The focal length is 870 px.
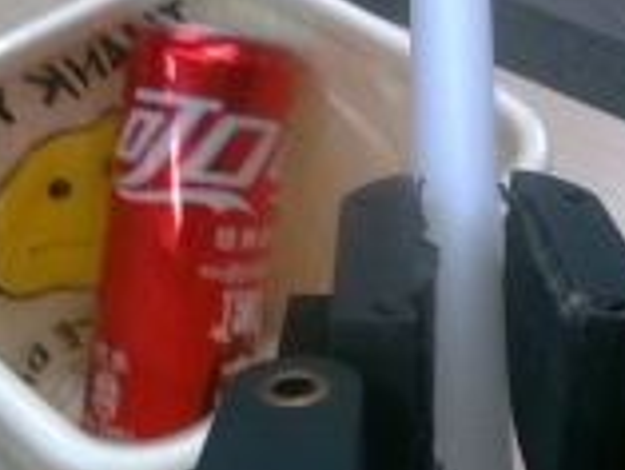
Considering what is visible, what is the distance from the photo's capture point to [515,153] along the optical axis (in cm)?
23.6

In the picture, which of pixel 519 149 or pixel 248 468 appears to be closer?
pixel 248 468

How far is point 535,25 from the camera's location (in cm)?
170.8

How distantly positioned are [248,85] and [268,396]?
0.695ft

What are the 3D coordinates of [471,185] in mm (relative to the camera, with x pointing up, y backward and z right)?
(6, -102, 19)

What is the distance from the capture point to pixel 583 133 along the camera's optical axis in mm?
465

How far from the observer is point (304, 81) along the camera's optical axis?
1.005 feet

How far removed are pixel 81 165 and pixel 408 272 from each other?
0.819 feet

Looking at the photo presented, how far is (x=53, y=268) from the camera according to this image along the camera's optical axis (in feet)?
1.067

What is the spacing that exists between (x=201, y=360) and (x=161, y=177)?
0.196 feet

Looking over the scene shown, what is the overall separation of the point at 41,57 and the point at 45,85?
1.1 cm

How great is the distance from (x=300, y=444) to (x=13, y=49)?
23.7 centimetres

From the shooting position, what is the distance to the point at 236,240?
28.1 centimetres

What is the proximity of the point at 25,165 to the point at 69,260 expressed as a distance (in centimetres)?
4.7

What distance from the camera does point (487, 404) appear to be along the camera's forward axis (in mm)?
90

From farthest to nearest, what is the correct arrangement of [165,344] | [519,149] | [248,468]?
[165,344]
[519,149]
[248,468]

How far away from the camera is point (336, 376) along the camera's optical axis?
0.071 meters

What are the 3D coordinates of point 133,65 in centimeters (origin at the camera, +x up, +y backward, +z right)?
(5.4, -27.9, -5.7)

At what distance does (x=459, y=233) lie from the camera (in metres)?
0.097

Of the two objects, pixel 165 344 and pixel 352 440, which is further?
pixel 165 344

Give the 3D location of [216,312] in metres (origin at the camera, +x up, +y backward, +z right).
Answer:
(-0.024, -0.282, -0.030)

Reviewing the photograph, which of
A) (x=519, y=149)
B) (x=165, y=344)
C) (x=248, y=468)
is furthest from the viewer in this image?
(x=165, y=344)

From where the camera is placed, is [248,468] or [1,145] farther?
[1,145]
